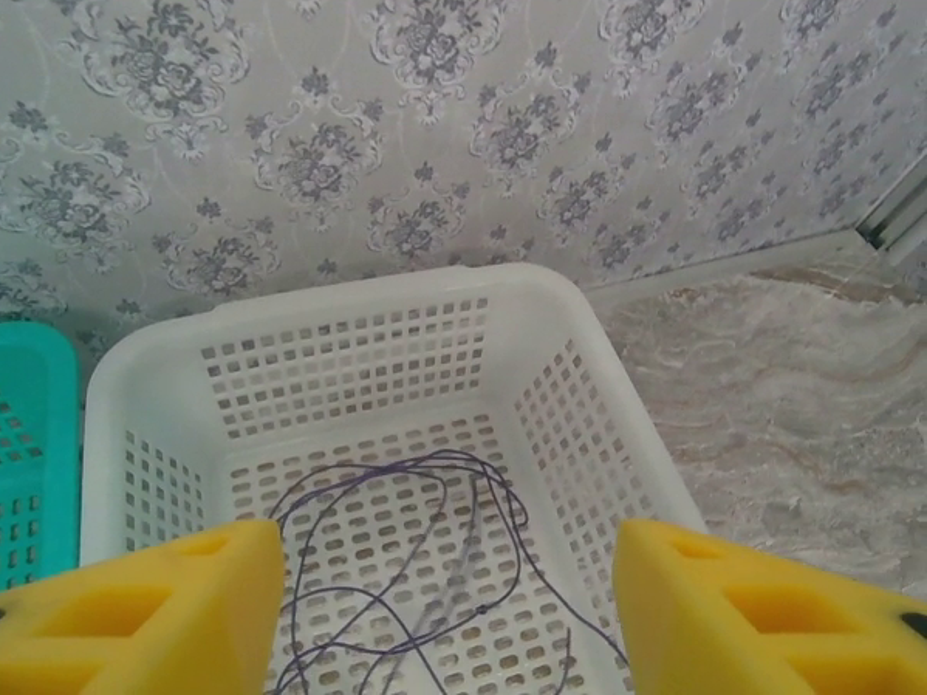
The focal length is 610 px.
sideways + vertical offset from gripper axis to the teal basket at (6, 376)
Left by 226 mm, down by 86 mm.
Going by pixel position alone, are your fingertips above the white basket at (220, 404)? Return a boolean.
False.
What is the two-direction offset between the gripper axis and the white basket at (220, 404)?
Left by 131 mm, down by 122 mm.
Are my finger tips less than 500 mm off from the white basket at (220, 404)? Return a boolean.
True
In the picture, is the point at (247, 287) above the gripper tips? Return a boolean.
True.
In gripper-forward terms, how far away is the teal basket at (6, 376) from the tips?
195 mm.
